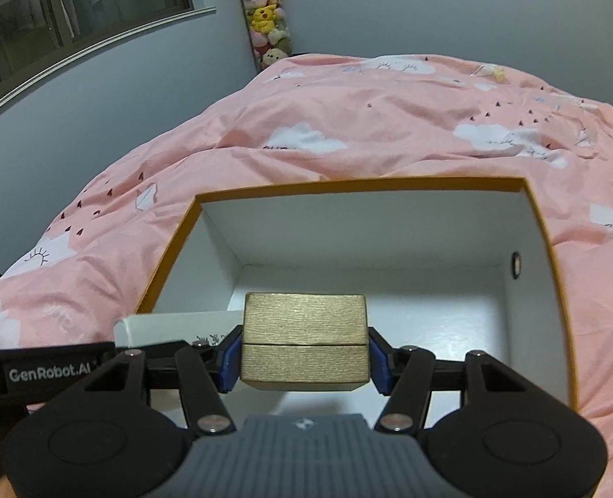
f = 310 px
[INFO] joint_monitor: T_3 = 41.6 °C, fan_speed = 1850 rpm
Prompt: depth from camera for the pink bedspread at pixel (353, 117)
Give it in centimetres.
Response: ~48.9cm

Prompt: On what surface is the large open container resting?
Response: It is resting on a bed covered with pink, cloud-patterned bedding.

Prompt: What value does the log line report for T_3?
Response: 41.6 °C

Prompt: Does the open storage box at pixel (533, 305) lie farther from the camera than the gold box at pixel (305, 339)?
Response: yes

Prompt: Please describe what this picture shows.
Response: A black robotic gripper with blue pads holds a gold-coloured block-shaped object in front of an open white container with a golden-brown rim.

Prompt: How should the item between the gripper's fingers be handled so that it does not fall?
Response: With a steady, even grip

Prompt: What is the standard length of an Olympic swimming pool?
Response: 50 metres

